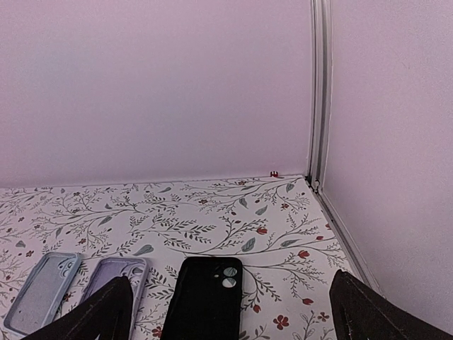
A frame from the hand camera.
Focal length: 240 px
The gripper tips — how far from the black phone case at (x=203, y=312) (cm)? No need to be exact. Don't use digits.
seventeen centimetres
